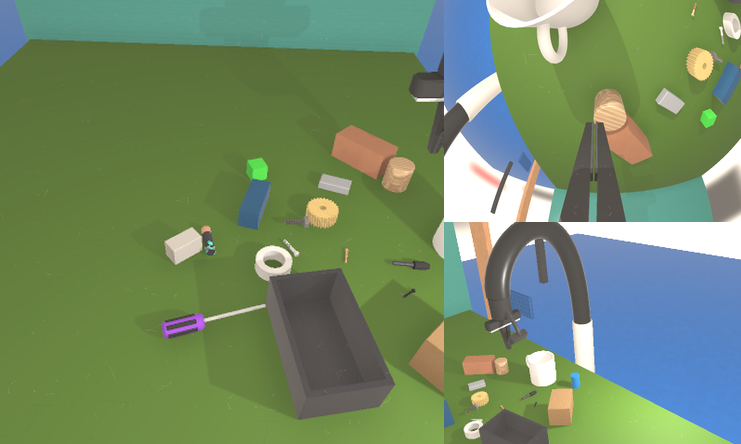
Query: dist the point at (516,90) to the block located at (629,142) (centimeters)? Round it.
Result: ~21cm
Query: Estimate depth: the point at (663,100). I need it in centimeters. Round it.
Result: ~16cm
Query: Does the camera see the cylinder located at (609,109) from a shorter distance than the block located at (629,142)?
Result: yes
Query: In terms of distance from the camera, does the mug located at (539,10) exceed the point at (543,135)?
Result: no
